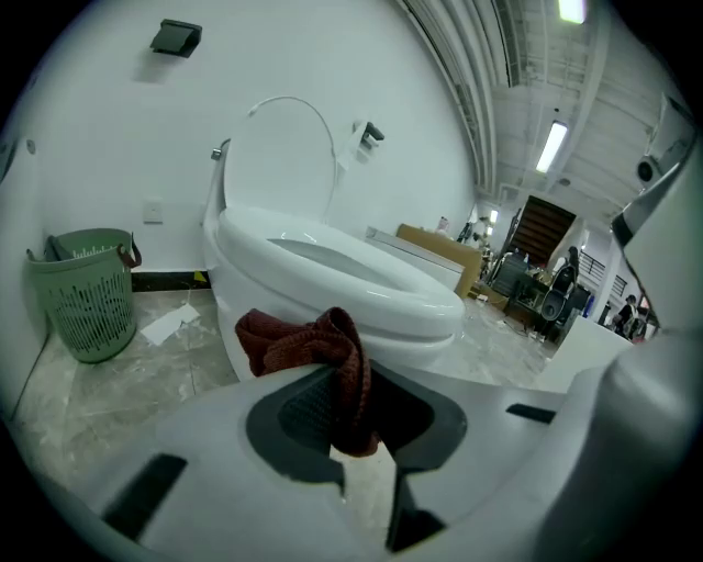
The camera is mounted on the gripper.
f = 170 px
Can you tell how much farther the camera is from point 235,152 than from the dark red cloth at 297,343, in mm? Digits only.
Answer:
207
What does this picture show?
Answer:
It shows a gripper holding a dark red cloth in front of a white toilet, with a green basket to the left and a large, cluttered room in the background.
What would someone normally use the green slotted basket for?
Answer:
Holding laundry or other household items.
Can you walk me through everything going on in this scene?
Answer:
A gripper holds a dark red cloth in front of a white toilet with its lid up. A green slotted basket stands on the grey floor to the left, near a scrap of white paper. On the right, the space opens into a large room with ceiling lights, chairs and assorted clutter.
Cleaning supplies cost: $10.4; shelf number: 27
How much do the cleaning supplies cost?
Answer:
The cleaning supplies cost $10.4.
